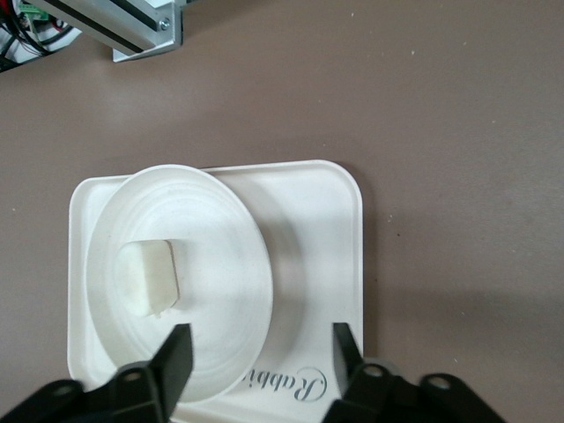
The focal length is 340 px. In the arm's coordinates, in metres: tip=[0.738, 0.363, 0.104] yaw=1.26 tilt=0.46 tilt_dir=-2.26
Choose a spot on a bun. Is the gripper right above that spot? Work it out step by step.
Bun: at (150, 277)
Where the gripper would land: (324, 298)
Gap right in the image ≈ -0.135 m
Gap up in the image ≈ 0.014 m
Image right, in the arm's axes = (cos(yaw), sin(yaw)) = (cos(1.26), sin(1.26)) = (0.306, 0.952)
Image up, in the arm's axes = (-sin(yaw), cos(yaw)) = (-0.952, 0.306)
Move = gap right × image right + gap up × image up = -0.135 × (0.306, 0.952) + 0.014 × (-0.952, 0.306) = (-0.055, -0.124) m
Goal = tip + move = (0.738, 0.363) + (-0.055, -0.124) = (0.683, 0.239) m
Distance to move = √((-0.055)² + (-0.124)²) = 0.136 m
Lined up (within 0.02 m)? 0.136 ≥ 0.02, so no
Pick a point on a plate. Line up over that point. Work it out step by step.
Plate: at (220, 238)
Where the gripper would land: (324, 298)
Gap right in the image ≈ -0.089 m
Gap up in the image ≈ 0.045 m
Image right, in the arm's axes = (cos(yaw), sin(yaw)) = (cos(1.26), sin(1.26)) = (0.306, 0.952)
Image up, in the arm's axes = (-sin(yaw), cos(yaw)) = (-0.952, 0.306)
Move = gap right × image right + gap up × image up = -0.089 × (0.306, 0.952) + 0.045 × (-0.952, 0.306) = (-0.070, -0.071) m
Goal = tip + move = (0.738, 0.363) + (-0.070, -0.071) = (0.668, 0.292) m
Distance to move = √((-0.070)² + (-0.071)²) = 0.100 m
Lined up already (within 0.02 m)? 0.100 ≥ 0.02, so no
